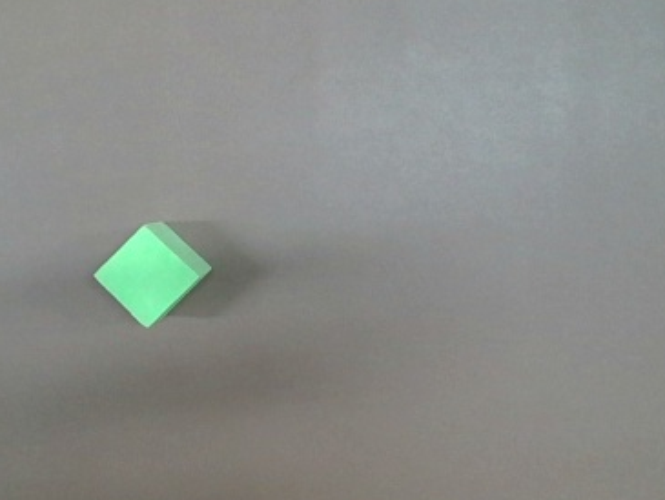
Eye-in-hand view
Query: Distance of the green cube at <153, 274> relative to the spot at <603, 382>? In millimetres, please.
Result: 381 millimetres
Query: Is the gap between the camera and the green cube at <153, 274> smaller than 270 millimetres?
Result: No
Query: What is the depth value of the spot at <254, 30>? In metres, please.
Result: 0.578 metres
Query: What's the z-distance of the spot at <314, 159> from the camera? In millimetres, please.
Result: 587 millimetres
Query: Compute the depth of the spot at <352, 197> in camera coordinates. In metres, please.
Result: 0.590 metres
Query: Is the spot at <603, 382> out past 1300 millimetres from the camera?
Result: No
